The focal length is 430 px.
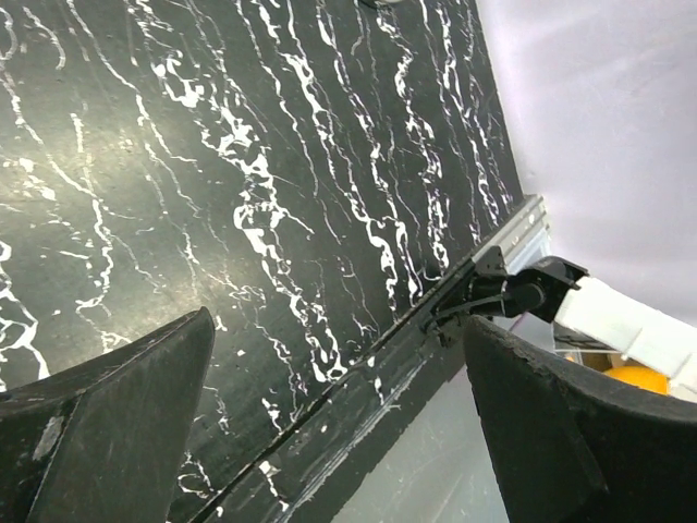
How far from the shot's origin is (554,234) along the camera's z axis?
822mm

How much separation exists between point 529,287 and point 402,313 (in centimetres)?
16.5

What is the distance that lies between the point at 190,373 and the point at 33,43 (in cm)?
29.0

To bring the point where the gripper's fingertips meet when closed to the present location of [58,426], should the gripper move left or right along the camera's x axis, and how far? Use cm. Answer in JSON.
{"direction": "left", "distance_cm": 4.4}

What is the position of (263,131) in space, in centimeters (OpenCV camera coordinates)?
(-7.4, -12.7, 40.5)

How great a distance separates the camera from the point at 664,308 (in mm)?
752

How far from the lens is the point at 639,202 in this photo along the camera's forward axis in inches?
27.31

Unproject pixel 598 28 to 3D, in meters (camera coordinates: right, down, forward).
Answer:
(0.372, -0.340, 0.609)

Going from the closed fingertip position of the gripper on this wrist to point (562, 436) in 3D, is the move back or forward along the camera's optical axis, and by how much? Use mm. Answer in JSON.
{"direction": "back", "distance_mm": 67}

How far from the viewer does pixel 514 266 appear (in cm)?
74.6

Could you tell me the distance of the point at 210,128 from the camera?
370 millimetres

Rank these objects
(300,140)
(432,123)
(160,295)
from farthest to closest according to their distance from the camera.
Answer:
(432,123) > (300,140) > (160,295)

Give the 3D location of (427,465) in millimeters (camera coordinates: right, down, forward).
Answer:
(119, 275, 581)

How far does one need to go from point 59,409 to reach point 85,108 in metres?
0.306

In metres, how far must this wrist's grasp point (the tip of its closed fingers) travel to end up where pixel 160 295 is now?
0.240

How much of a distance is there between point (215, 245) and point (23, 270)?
139mm

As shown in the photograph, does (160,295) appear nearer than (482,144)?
Yes

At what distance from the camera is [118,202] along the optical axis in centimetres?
32.0

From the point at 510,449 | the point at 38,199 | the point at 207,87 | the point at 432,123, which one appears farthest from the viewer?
the point at 432,123

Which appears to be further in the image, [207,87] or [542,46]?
[542,46]

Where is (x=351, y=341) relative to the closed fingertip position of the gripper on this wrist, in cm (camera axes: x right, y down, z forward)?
(1.3, 6.8, 33.4)

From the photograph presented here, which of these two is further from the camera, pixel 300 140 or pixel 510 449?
pixel 300 140

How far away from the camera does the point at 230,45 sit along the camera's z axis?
0.382 m

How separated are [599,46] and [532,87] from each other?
0.355 ft

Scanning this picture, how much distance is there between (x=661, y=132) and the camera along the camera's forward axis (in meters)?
0.624

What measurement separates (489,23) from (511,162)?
226 millimetres

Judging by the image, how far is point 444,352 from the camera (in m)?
0.604
